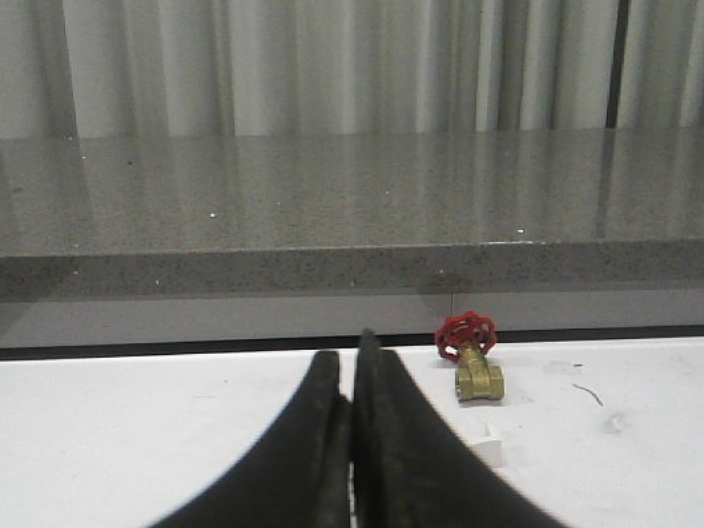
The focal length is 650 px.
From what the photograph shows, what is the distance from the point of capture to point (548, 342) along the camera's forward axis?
596mm

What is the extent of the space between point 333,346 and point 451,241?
14.5cm

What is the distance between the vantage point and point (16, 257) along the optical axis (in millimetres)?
556

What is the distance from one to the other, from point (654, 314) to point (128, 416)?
18.14 inches

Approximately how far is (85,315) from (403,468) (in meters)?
0.556

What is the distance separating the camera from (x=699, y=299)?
1.953 ft

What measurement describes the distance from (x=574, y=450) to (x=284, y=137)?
81.2 cm

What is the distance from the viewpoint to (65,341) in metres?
0.589

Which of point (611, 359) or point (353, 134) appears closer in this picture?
point (611, 359)

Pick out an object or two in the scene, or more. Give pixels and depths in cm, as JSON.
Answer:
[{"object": "valve", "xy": [471, 354], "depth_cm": 52.0}]

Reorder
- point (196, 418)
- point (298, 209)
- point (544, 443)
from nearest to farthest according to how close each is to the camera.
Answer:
1. point (544, 443)
2. point (196, 418)
3. point (298, 209)

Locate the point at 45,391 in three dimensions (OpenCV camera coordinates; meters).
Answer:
(-0.243, 0.101, 0.528)

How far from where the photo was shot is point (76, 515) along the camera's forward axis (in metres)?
0.396

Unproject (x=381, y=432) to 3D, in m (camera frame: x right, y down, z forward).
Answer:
(0.004, 0.023, 0.089)

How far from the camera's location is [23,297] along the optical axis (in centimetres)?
57.1

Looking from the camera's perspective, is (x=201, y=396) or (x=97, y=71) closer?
(x=201, y=396)

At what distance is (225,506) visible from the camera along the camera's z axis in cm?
7.1

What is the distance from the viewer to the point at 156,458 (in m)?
0.447
